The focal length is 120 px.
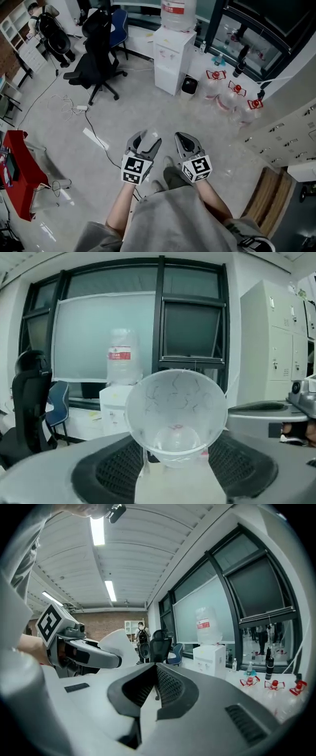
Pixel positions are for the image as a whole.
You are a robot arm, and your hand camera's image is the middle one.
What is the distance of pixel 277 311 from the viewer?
640 millimetres

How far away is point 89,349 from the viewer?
1.559 meters

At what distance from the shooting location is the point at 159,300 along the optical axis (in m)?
1.344

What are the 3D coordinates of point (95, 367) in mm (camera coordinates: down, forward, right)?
(-134, 1579, -843)

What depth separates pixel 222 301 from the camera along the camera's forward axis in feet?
4.218

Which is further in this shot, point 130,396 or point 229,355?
point 229,355

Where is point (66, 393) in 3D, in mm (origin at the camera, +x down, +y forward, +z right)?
(179, 1234, -1030)

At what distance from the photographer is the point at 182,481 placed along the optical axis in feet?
2.997

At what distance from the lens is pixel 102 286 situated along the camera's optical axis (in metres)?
1.504

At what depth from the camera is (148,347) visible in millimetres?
1485

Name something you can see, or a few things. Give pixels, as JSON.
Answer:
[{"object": "clear plastic cup", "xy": [176, 413]}]

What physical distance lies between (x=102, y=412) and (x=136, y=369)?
0.429 metres

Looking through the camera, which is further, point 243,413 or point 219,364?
point 219,364

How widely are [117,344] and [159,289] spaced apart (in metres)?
1.044

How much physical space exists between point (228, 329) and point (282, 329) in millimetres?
711

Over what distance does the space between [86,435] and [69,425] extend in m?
0.258

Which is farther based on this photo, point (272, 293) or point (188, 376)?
point (272, 293)

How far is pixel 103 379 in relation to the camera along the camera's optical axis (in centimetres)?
159.0
